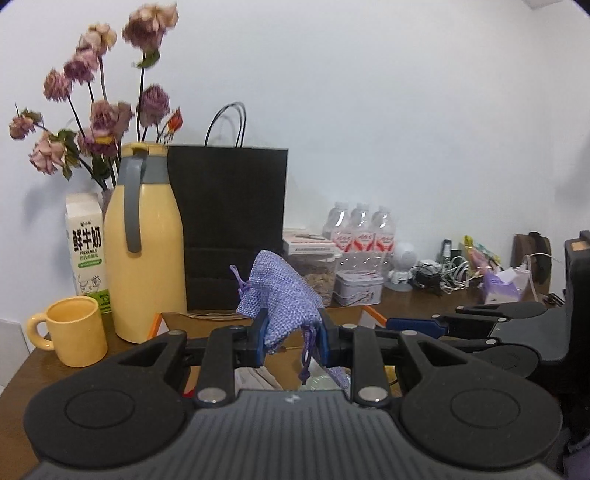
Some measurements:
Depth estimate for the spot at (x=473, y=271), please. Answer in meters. Estimated at 0.748 m.
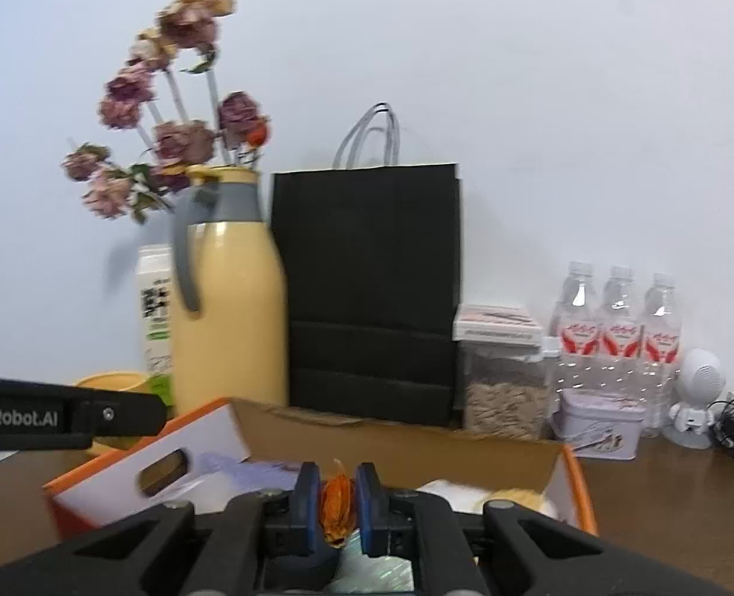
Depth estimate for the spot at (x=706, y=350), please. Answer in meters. Estimated at 0.504 m.
